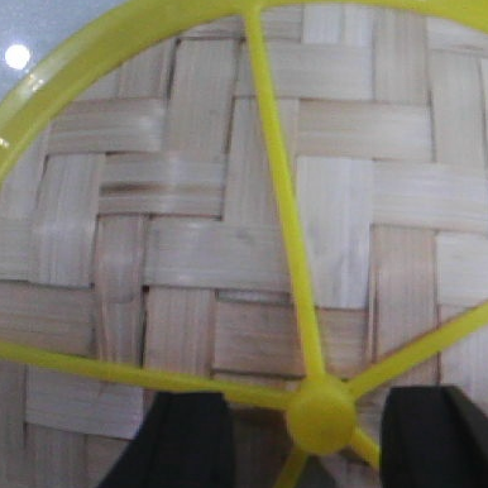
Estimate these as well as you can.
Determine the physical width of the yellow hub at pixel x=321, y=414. Roughly 1.4 cm.
